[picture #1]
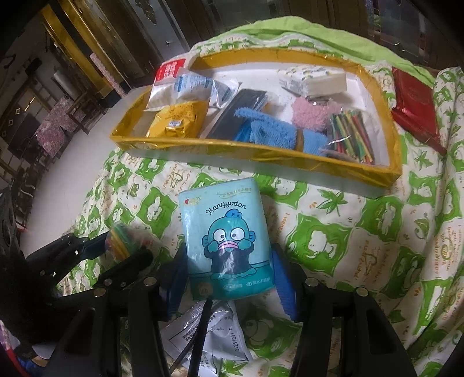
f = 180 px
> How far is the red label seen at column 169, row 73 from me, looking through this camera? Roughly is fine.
21 cm
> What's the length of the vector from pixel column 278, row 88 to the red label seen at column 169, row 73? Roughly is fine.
15 cm
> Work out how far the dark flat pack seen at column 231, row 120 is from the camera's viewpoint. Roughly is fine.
15 cm
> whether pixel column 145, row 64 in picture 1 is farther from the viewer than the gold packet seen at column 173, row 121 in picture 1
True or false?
true
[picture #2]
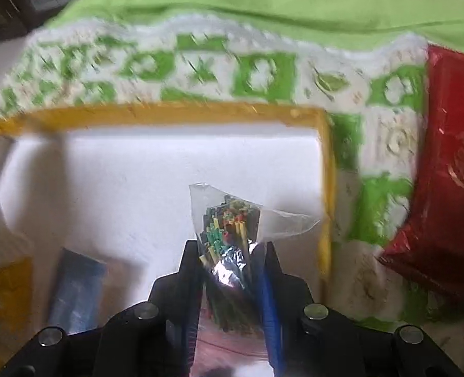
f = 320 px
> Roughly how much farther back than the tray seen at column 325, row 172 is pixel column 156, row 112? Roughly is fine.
4 cm
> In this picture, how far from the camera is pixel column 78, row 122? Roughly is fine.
21 cm
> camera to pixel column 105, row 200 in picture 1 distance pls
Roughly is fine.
19 cm
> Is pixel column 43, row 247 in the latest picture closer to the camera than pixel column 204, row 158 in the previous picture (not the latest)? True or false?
false
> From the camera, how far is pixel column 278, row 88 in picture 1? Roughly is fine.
20 cm
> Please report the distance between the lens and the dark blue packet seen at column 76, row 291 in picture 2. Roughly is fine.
16 cm
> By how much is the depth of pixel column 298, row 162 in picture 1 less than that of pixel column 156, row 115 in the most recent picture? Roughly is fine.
8 cm
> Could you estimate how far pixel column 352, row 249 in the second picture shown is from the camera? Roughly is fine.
16 cm
